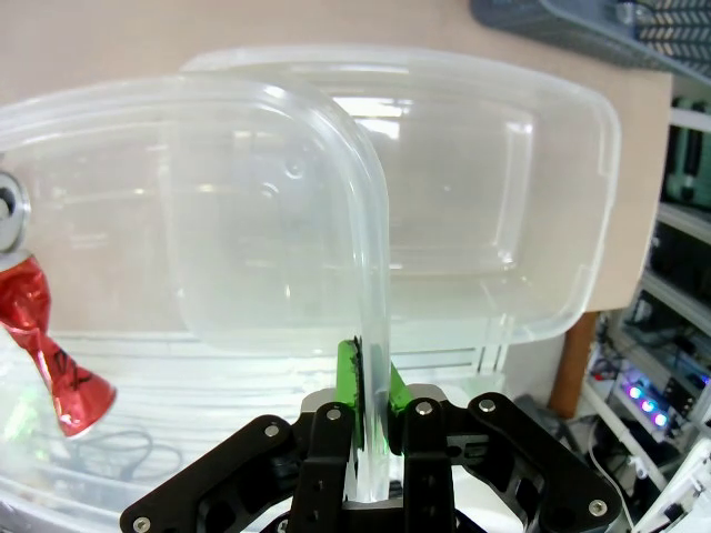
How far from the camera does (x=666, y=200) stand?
3.967 feet

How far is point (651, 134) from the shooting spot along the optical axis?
36.4 cm

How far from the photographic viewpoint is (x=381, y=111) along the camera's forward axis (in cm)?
32.9

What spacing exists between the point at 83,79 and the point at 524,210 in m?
0.45

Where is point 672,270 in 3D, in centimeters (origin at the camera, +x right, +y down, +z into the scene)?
(118.2, -1.6, 120.6)

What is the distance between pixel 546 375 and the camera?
1.69 metres

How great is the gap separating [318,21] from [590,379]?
6.439 feet

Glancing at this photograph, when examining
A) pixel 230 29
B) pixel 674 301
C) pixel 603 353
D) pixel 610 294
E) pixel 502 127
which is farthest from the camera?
pixel 603 353

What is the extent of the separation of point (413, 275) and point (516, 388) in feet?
5.04

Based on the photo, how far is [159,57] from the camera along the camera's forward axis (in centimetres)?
28.5

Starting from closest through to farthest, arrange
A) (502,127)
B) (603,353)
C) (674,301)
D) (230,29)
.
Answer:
(230,29) → (502,127) → (674,301) → (603,353)

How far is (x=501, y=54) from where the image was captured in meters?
0.32

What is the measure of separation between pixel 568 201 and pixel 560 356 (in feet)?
5.15

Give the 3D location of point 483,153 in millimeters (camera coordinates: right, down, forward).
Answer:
(115, -113, 355)

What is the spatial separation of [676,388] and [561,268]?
4.191 ft

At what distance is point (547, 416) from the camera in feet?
5.54

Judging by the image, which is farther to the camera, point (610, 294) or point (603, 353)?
point (603, 353)

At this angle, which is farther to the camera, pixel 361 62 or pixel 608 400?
pixel 608 400

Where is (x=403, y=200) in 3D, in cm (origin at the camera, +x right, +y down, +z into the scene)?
(3.9, -6.8, 36.3)

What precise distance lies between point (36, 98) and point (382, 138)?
348 millimetres

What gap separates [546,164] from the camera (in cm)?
34.7

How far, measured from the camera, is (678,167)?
1.16m
